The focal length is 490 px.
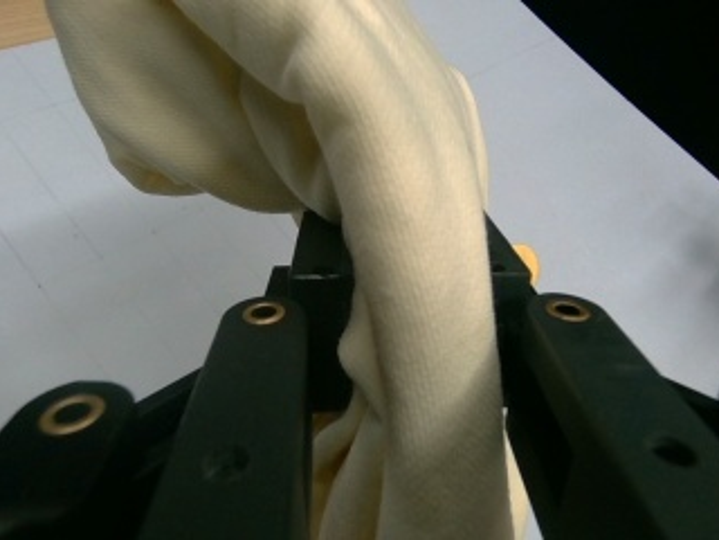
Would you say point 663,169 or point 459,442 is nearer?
point 459,442

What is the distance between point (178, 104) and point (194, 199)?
189 mm

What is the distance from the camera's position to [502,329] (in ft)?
0.283

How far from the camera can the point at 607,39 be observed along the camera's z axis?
584mm

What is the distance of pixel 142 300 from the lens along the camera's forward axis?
245mm

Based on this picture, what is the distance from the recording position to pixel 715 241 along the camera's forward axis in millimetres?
424

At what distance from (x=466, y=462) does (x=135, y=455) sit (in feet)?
0.153

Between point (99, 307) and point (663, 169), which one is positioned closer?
point (99, 307)

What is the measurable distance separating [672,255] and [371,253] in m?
0.412

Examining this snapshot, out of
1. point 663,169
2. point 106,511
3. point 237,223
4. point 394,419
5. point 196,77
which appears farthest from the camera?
point 663,169

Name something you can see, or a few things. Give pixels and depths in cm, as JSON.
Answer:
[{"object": "fabric", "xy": [416, 226], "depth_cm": 7.5}]

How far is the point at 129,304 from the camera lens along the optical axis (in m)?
0.241

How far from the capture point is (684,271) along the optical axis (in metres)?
0.392

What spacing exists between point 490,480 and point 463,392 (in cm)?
1.5

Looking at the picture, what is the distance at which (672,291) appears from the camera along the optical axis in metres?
0.376

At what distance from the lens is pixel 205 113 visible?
0.337 feet

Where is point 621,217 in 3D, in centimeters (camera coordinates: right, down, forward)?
(21.6, -4.4, 39.9)

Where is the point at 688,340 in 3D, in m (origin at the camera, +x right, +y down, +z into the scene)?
(0.243, 0.052, 0.355)
